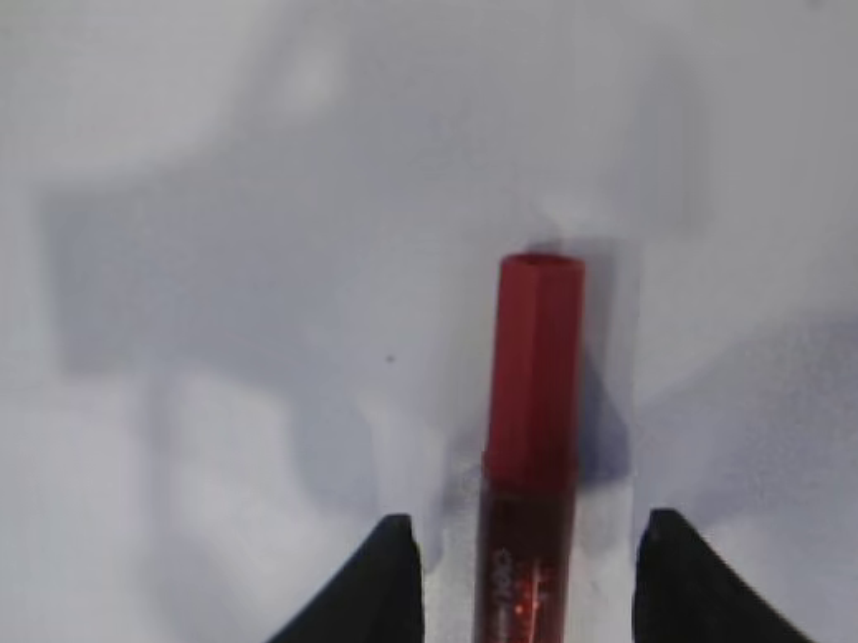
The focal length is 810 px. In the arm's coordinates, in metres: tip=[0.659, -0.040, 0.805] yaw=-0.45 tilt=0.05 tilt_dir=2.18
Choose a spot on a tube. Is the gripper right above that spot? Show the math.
Tube: pixel (529, 547)
Going straight down, the gripper lands at: (524, 535)
Gap right in the picture ~ 0.000 m
Gap up in the picture ~ 0.002 m
Picture right, in the arm's axes = (cos(yaw), sin(yaw)) = (cos(-0.45), sin(-0.45)) = (0.900, -0.435)
Picture up, in the arm's axes = (-sin(yaw), cos(yaw)) = (0.435, 0.900)
Move = gap right * picture right + gap up * picture up = 0.000 * (0.900, -0.435) + 0.002 * (0.435, 0.900) = (0.001, 0.002) m
Target = tip + move = (0.659, -0.040) + (0.001, 0.002) = (0.660, -0.038) m
Distance to move = sqrt(0.001**2 + 0.002**2) = 0.002 m
Lined up (within 0.02 m)? 0.002 < 0.02, so yes
